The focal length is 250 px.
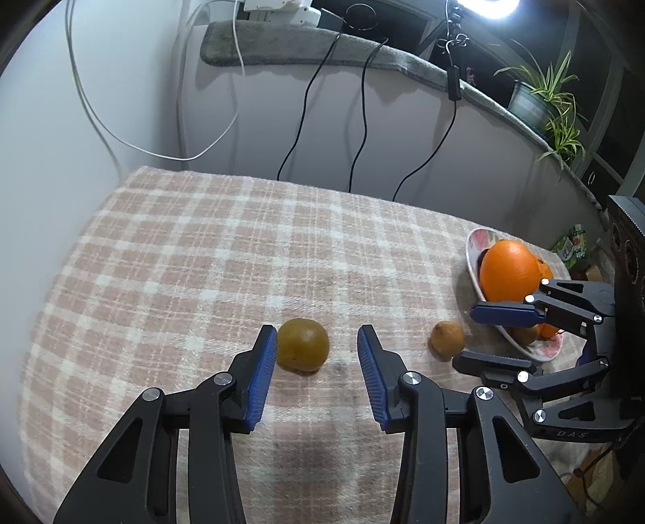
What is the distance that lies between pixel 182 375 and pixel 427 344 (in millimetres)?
179

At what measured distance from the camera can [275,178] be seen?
46.1cm

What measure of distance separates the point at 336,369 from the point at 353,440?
0.049 metres

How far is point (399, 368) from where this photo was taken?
8.5 centimetres

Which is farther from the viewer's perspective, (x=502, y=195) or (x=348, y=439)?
(x=502, y=195)

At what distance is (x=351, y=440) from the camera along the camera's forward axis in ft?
0.400

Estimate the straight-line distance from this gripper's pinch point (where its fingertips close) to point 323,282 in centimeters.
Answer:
6.7

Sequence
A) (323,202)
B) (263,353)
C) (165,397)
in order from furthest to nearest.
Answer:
1. (323,202)
2. (263,353)
3. (165,397)

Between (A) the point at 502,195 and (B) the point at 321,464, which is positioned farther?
(A) the point at 502,195

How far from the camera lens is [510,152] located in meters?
0.383

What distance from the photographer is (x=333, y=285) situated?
7.63 inches

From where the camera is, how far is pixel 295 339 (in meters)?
0.136

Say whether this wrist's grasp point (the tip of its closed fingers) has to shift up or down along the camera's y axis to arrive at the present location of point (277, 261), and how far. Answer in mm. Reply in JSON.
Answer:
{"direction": "up", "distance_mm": 40}

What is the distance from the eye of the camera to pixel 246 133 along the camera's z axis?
381 millimetres

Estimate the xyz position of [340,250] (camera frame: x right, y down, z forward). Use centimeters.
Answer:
(2.0, -1.5, 21.9)

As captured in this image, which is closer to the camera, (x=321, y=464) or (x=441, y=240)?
(x=321, y=464)

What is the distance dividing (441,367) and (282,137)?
0.417m

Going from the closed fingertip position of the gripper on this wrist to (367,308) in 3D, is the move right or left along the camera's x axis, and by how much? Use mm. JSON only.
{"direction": "right", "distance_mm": 39}

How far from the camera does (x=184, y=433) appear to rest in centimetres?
10.4

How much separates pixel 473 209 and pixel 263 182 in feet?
1.711

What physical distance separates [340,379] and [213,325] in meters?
0.091

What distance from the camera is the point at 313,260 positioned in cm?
20.6

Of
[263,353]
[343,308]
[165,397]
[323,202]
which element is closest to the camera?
[165,397]

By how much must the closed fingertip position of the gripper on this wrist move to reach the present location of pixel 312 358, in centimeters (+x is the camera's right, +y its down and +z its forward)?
(-0.3, 1.8, 0.8)

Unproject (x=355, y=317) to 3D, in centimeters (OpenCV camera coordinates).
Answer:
(2.8, 3.7, 18.1)

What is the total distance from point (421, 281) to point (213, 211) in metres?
0.209

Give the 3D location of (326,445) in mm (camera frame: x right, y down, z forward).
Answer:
(5, 104, 118)
